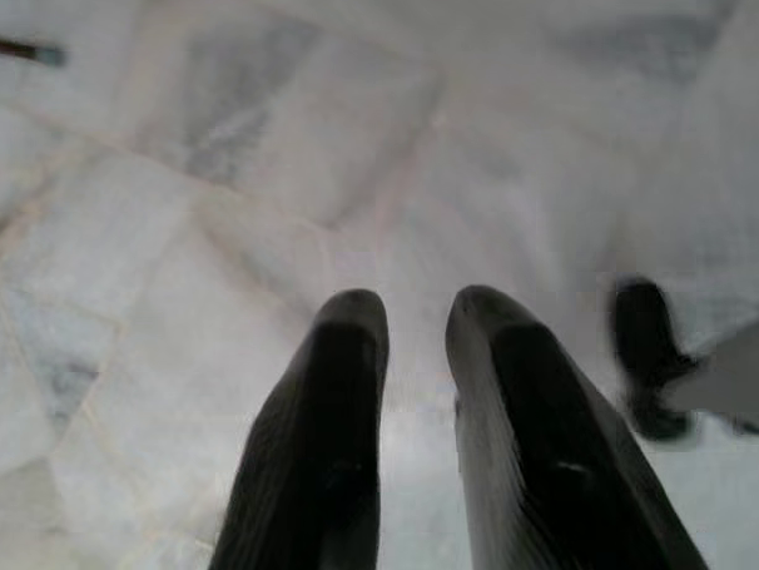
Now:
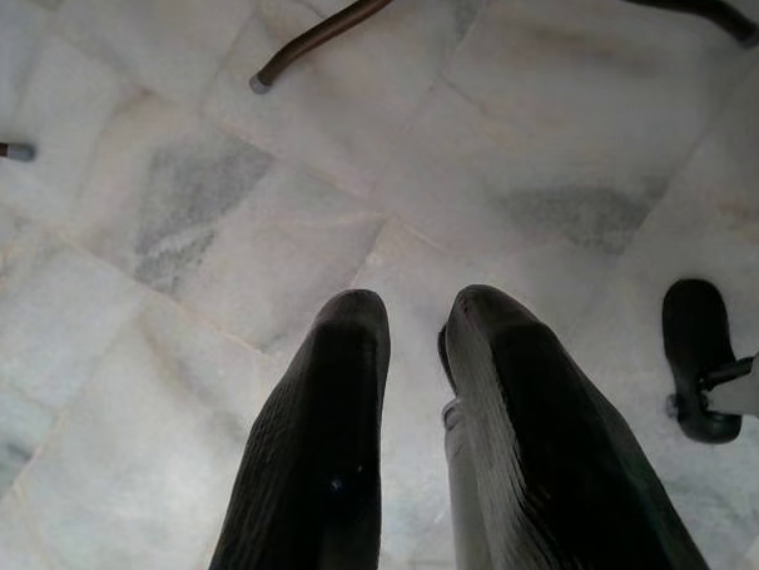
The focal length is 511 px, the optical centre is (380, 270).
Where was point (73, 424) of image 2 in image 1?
[136, 333]
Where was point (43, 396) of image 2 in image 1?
[101, 309]
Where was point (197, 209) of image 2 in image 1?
[245, 93]
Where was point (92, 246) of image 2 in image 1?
[136, 146]
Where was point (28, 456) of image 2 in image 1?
[93, 373]
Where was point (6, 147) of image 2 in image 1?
[33, 50]
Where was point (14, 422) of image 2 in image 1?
[74, 340]
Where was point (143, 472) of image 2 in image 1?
[217, 373]
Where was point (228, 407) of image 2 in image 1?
[301, 295]
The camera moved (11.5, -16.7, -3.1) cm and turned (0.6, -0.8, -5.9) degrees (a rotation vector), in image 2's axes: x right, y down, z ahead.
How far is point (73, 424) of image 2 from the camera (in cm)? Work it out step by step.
In image 1: (136, 333)
Lens distortion: small
Corrected for the turn = (136, 333) rotated by (-0.6, 0.8, 5.9) degrees = (139, 313)
Shift in y = 313 - 424 = -111 px
Pixels from centre = 313 - 270 = 43 px
Depth = (focal length * move down - pixels from centre * move ahead) / shift = (511 * (-16.7) - 43 * (-3.1)) / (-111) = (-8533.7 - (-133.3)) / (-111) = -8400.4 / (-111) = 75.7 cm
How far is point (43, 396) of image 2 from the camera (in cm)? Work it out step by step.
In image 1: (101, 309)
Lens distortion: small
Corrected for the turn = (101, 309) rotated by (-0.6, 0.8, 5.9) degrees = (107, 286)
Shift in y = 286 - 396 = -110 px
Pixels from centre = 286 - 270 = 16 px
Depth = (focal length * move down - pixels from centre * move ahead) / shift = (511 * (-16.7) - 16 * (-3.1)) / (-110) = (-8533.7 - (-49.6)) / (-110) = -8484.1 / (-110) = 77.1 cm
